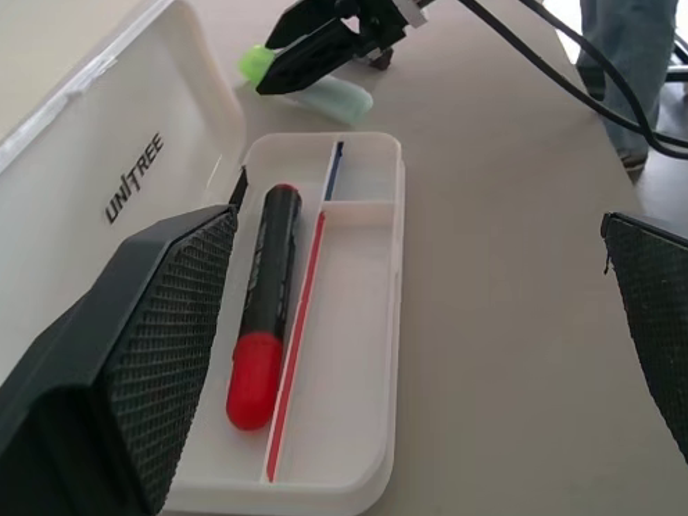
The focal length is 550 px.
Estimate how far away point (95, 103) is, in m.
0.192
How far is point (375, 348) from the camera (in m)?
0.203
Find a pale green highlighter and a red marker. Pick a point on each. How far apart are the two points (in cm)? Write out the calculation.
Pale green highlighter: pixel (333, 97), depth ≈ 34.3 cm
Red marker: pixel (253, 379), depth ≈ 18.7 cm
Offset in the image plane ≈ 12.4 cm
Depth offset = 34.3 − 18.7 = 15.6 cm
Distance = √(offset in the image plane² + depth offset²) = √(12.4² + 15.6²) = 19.9 cm
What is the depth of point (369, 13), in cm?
32.0
